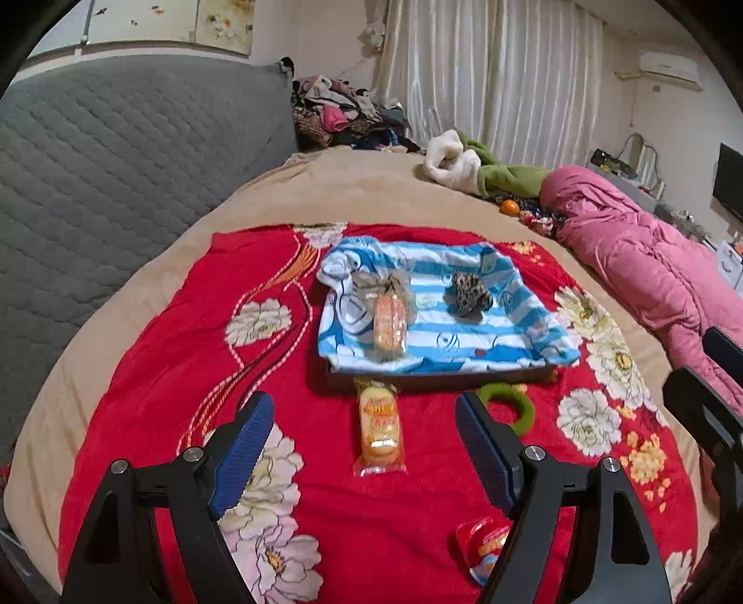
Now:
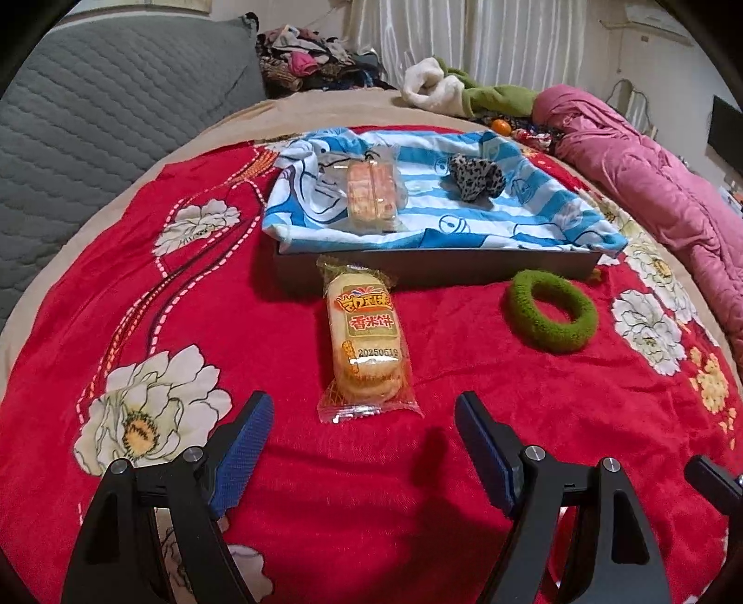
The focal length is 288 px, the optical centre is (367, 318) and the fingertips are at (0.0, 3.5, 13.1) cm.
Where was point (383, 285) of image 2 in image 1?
[392, 397]
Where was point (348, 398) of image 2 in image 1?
[369, 462]
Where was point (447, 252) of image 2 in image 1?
[435, 376]
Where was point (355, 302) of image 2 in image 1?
[375, 409]
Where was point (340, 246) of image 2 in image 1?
[368, 372]
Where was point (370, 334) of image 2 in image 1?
[382, 430]
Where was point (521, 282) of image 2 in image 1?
[483, 395]
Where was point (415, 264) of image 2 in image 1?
[414, 381]
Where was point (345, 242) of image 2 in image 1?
[371, 370]
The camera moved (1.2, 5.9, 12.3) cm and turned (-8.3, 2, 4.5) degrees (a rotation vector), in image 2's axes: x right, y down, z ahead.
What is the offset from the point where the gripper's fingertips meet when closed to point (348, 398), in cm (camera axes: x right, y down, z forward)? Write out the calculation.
Match in image 1: (369, 462)
Lens distortion: too large to triangulate
Depth by eye ≈ 13.9 cm
Right of the camera = (x − centre x) × depth ÷ focal length = (348 − 367) × 13.9 ÷ 288 = -0.9 cm
Down from the camera = (y − centre y) × depth ÷ focal length = (398 − 318) × 13.9 ÷ 288 = 3.9 cm
Offset = (right, down, depth) − fingertips = (-0.9, 3.9, 13.9) − (0.0, 3.5, 13.1) = (-0.9, 0.4, 0.8) cm
Between the fingers? maybe
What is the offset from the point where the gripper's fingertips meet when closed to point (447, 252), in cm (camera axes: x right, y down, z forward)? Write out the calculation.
Match in image 1: (435, 376)
Lens distortion: too large to triangulate
Depth by eye ≈ 19.1 cm
Right of the camera ≈ 5.6 cm
Down from the camera ≈ -4.6 cm
Offset = (right, down, depth) − fingertips = (5.6, -4.6, 19.1) − (0.0, 3.5, 13.1) = (5.6, -8.1, 6.0) cm
Between the fingers? no
